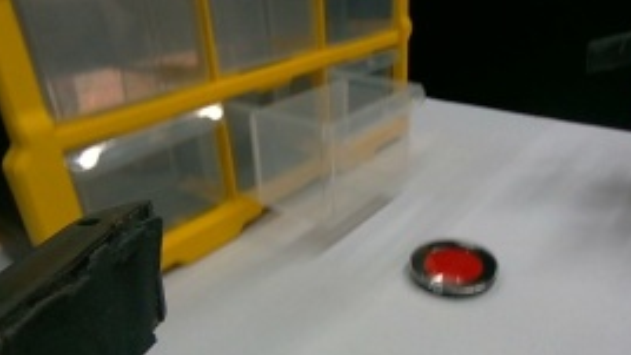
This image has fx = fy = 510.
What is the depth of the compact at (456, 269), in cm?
34.8
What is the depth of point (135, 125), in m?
0.32
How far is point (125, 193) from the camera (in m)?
0.33
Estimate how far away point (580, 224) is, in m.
0.42
